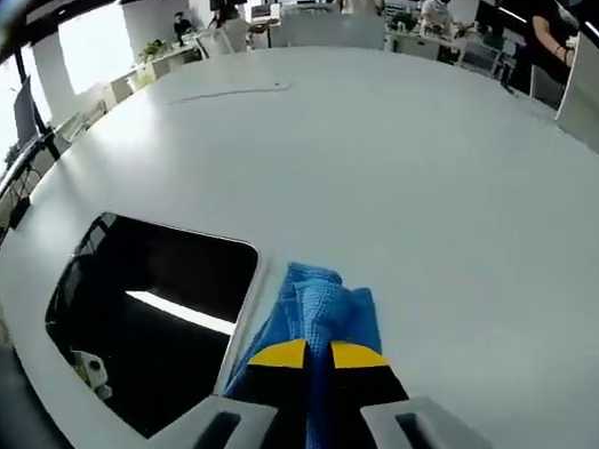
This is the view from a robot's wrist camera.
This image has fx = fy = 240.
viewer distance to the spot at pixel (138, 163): 261 mm
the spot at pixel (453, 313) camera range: 126 mm
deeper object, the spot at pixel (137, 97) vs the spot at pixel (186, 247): The spot at pixel (137, 97)
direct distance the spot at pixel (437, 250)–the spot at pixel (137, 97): 785 mm
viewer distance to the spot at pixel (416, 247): 159 mm
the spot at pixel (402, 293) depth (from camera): 139 mm
